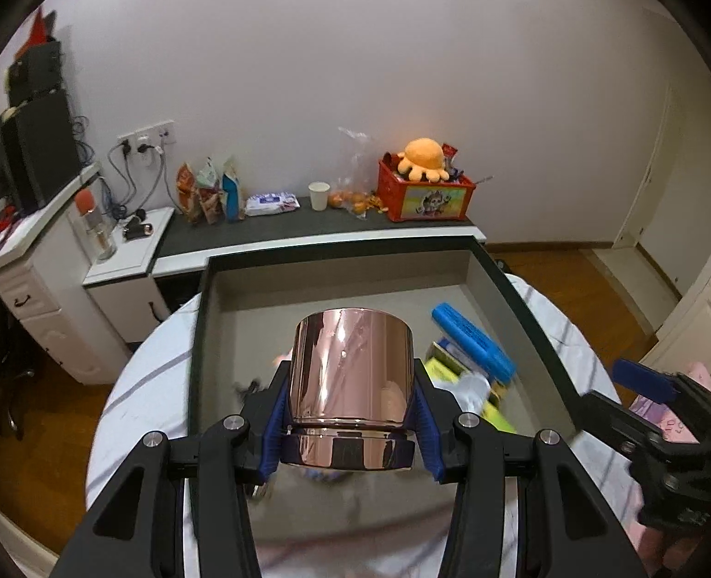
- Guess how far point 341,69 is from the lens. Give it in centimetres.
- 76.4 centimetres
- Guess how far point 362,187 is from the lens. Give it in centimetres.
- 106.7 centimetres
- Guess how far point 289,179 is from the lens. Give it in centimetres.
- 102.1 centimetres
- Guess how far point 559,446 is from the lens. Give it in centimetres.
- 5.8 centimetres
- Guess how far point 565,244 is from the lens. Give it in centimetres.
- 177.0 centimetres
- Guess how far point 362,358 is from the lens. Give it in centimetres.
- 8.7 centimetres
